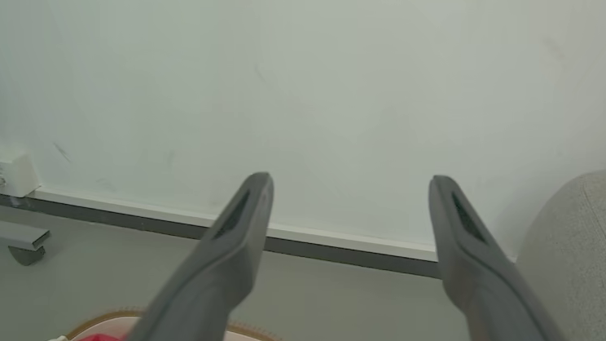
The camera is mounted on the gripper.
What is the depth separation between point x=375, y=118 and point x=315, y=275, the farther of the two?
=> Roughly 15.1 centimeters.
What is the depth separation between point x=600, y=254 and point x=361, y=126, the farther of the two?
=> Roughly 30.6 centimeters.
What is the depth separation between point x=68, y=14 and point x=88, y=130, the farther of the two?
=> Roughly 12.0 centimeters.
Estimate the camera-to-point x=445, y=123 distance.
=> Roughly 57.1 centimeters.
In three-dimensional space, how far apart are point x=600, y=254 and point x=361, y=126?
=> Roughly 37.8 centimeters.
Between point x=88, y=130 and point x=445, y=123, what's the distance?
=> Roughly 67.8 centimeters.
